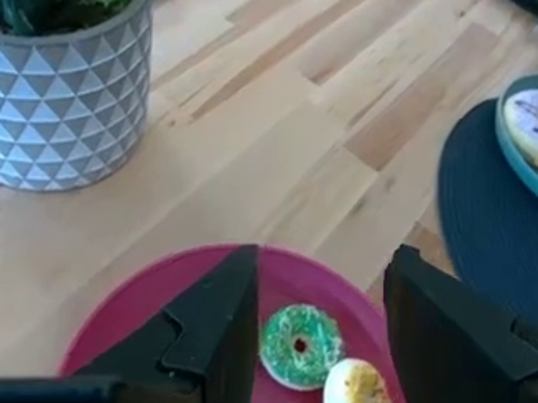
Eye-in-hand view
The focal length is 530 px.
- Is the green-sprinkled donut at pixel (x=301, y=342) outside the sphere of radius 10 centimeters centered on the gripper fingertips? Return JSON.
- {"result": true}
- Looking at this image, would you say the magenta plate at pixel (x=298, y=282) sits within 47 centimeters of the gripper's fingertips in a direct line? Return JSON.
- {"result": true}
